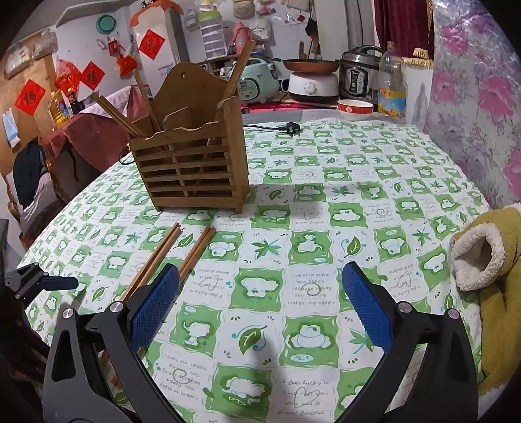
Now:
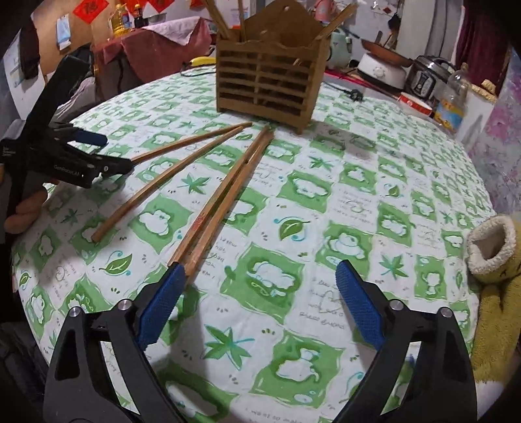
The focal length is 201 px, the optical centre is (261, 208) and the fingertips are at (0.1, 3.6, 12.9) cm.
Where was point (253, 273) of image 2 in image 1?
[227, 389]
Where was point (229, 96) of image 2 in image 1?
[160, 194]
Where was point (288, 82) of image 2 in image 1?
[208, 166]
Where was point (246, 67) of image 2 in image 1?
[164, 162]
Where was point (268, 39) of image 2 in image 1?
[173, 124]
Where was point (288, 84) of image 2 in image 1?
[209, 168]
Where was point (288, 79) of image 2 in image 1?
[208, 163]
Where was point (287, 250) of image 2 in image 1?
[252, 362]
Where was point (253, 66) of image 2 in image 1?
[170, 159]
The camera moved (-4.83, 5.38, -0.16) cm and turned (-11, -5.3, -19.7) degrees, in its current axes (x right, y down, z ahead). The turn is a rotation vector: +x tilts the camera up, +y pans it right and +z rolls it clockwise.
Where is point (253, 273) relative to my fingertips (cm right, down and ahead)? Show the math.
Same point in image 1: (227, 389)
Lens distortion: too large to triangulate
Depth by eye: about 12.6 cm
Right of the camera = (x - centre x) * depth / focal length = (253 - 261) * 12.6 / 201 = -0.5 cm
Down from the camera = (y - centre y) * depth / focal length = (273 - 208) * 12.6 / 201 = 4.1 cm
From the fingertips = (right, down, depth) - fingertips = (-0.5, 4.1, 12.6) - (0.1, 3.6, 12.9) = (-0.6, 0.5, -0.3) cm
Between the fingers? yes
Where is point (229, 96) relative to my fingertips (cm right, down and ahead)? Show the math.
Same point in image 1: (160, 194)
Lens distortion: too large to triangulate
Depth by eye: about 26.5 cm
Right of the camera: about -4.8 cm
Down from the camera: about -16.8 cm
From the fingertips = (right, down, depth) - fingertips = (-4.8, -16.8, 26.5) - (0.1, 3.6, 12.9) = (-4.9, -20.4, 13.6) cm
Between the fingers? no
